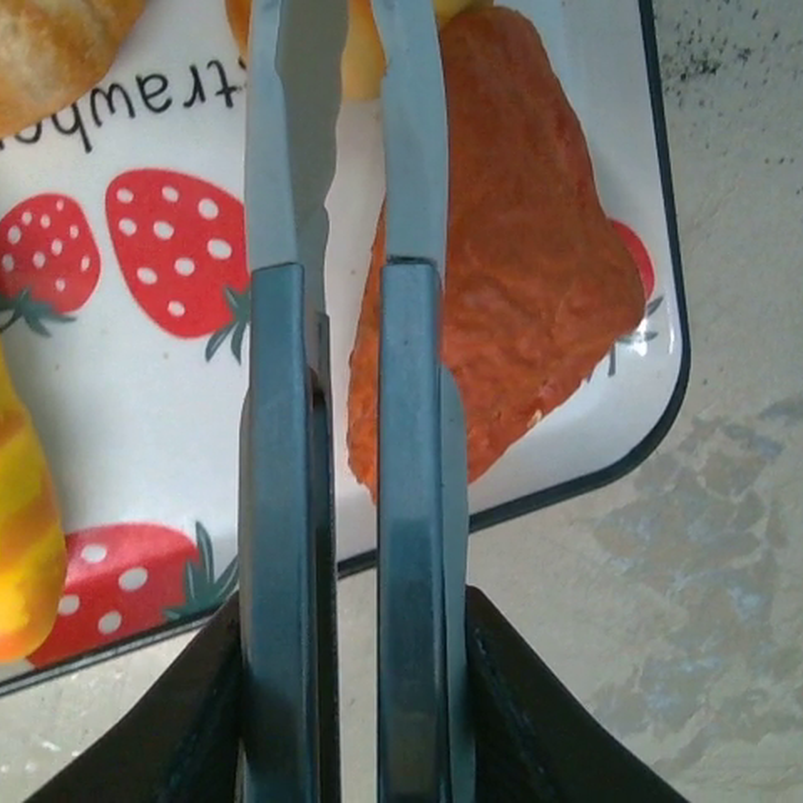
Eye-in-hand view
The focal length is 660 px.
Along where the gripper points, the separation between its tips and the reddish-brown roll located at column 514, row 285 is 0.101 meters.
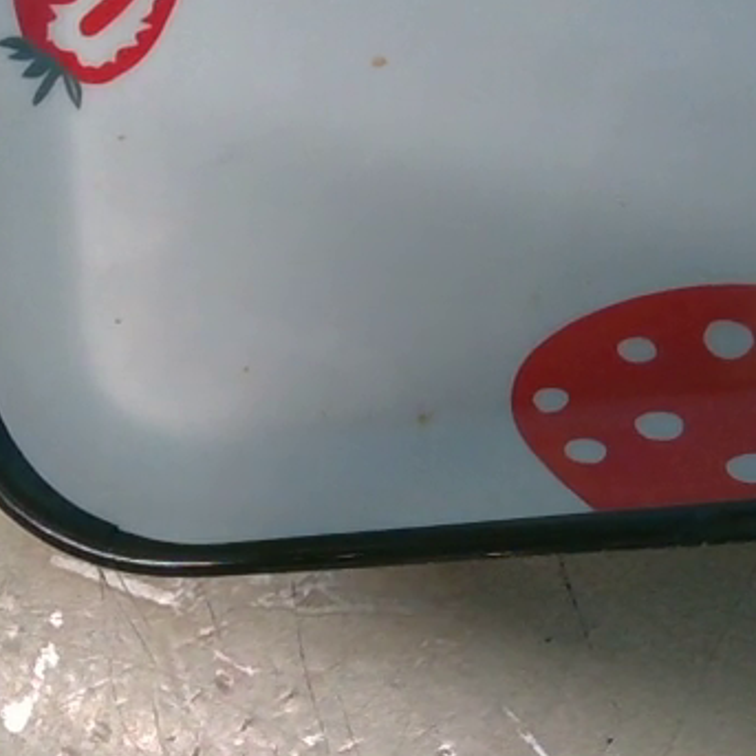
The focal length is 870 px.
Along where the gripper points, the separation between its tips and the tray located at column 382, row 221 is 0.080 meters.
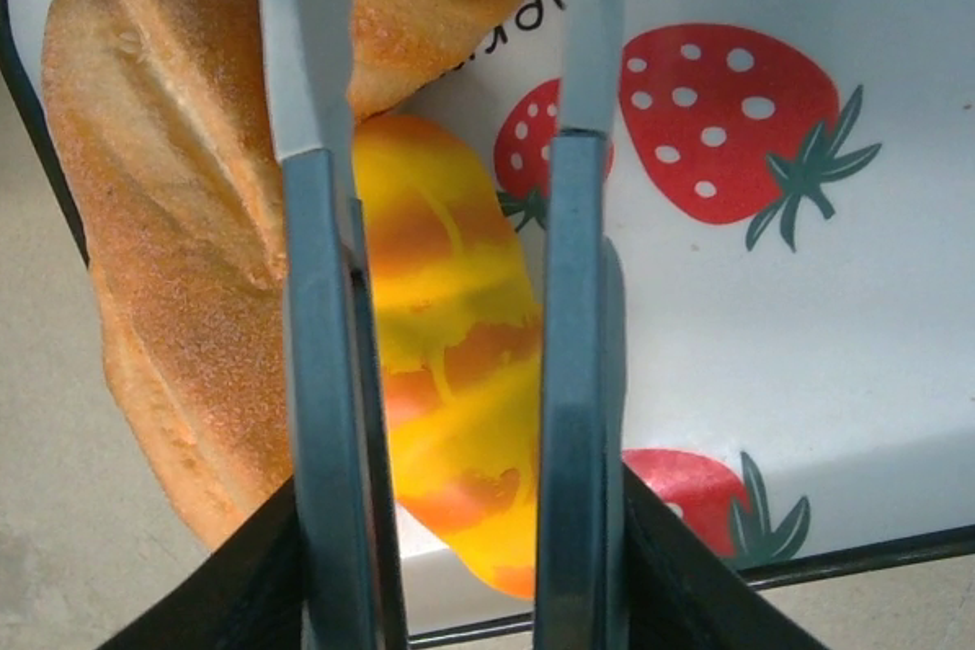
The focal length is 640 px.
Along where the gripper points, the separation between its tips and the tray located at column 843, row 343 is 0.067 meters.
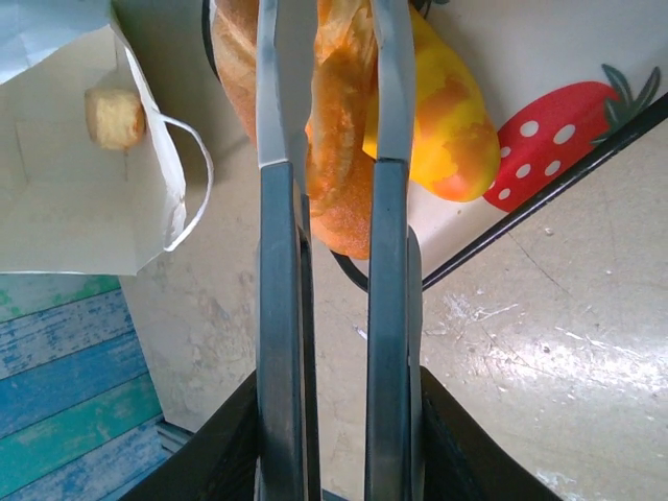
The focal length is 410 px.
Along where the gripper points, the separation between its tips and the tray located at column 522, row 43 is 0.129 meters.
